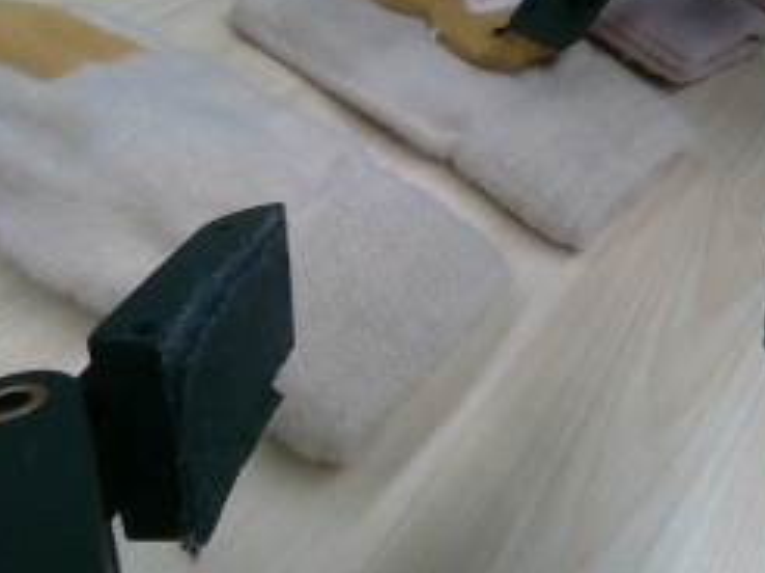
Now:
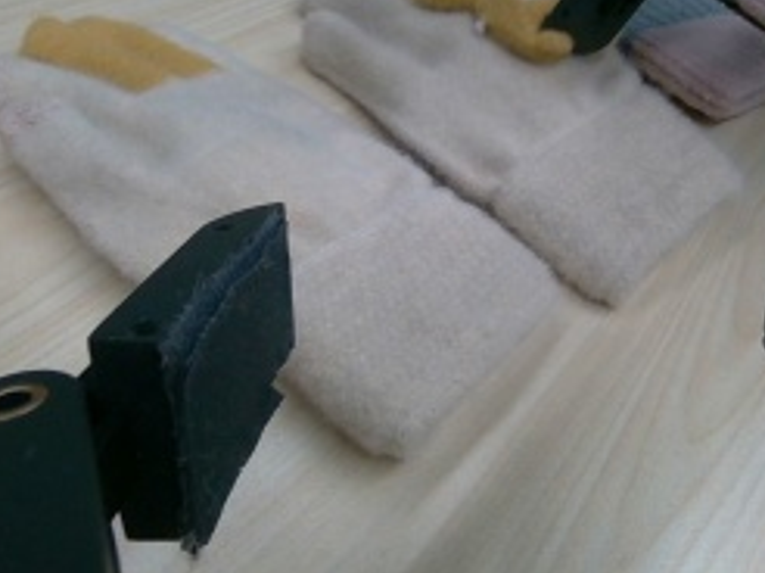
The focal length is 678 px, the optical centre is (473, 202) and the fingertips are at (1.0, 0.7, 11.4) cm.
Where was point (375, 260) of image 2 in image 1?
[311, 250]
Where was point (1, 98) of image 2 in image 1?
out of view
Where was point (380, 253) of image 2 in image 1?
[317, 242]
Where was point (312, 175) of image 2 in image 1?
[240, 162]
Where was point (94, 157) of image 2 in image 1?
out of view
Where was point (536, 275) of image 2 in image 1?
[486, 258]
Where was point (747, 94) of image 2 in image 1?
[710, 57]
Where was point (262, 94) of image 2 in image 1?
[190, 76]
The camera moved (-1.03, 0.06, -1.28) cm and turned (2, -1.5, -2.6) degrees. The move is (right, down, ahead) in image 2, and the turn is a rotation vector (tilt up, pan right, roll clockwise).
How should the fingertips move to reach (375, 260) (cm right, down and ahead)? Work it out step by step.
In image 1: (311, 250)
Lens distortion: small
Without the rotation = (311, 250) rotated by (-2, 1.5, 2.6) degrees = (327, 267)
Shift in x = 327 − 375 = -48 px
Pixels from centre = 327 − 473 = -146 px
Depth = (focal length × move right − pixels from centre × move ahead) / shift = (678 × (-1.03) − (-146) × (-1.28)) / (-48) = (-698.34 − 186.88) / (-48) = -885.22 / (-48) = 18.4 cm
Right of the camera = (x − centre x) × depth / focal length = (375 − 473) × 18.4 / 678 = -2.7 cm
Down from the camera = (y − centre y) × depth / focal length = (260 − 202) × 18.4 / 678 = 1.6 cm
From the fingertips = (right, down, depth) − fingertips = (-2.7, 1.6, 18.4) − (1.0, 0.7, 11.4) = (-3.7, 0.9, 7.0) cm
Between the fingers? no
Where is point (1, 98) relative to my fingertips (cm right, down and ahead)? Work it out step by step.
In image 1: out of view, so can't triangulate
Estimated depth ≈ 20.8 cm
Right of the camera = (x − centre x) × depth / focal length = (1 − 473) × 20.8 / 678 = -14.5 cm
Down from the camera = (y − centre y) × depth / focal length = (98 − 202) × 20.8 / 678 = -3.2 cm
From the fingertips = (right, down, depth) − fingertips = (-14.5, -3.2, 20.8) − (1.0, 0.7, 11.4) = (-15.5, -3.9, 9.4) cm
Between the fingers? no
